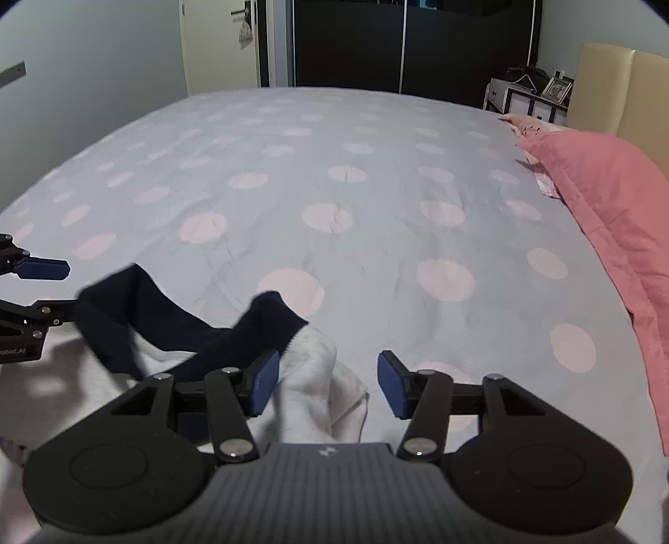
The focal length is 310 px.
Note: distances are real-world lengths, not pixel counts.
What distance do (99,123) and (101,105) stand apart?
5.05 inches

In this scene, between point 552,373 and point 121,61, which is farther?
point 121,61

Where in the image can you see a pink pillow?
(606,201)

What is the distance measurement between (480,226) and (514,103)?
4.035 ft

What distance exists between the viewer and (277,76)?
1.942 meters

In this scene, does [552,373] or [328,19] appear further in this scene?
[328,19]

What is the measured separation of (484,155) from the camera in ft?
2.099

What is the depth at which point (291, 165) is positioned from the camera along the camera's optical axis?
1.779 feet

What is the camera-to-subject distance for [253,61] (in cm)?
179.1

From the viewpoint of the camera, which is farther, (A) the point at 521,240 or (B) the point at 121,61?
(B) the point at 121,61

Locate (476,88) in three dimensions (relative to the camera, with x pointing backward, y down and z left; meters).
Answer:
(-1.645, -1.301, -0.995)

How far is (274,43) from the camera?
69.10 inches

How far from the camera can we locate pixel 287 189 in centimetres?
47.3

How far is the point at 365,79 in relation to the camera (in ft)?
6.110

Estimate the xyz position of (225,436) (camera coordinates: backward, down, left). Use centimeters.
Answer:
(-6.1, 3.4, 2.3)

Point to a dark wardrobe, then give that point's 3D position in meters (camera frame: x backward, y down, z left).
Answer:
[376,42], at (-1.658, -1.626, -0.329)

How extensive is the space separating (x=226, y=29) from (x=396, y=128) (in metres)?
1.930

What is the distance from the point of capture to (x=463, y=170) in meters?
0.555

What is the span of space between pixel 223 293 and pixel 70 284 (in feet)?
0.768
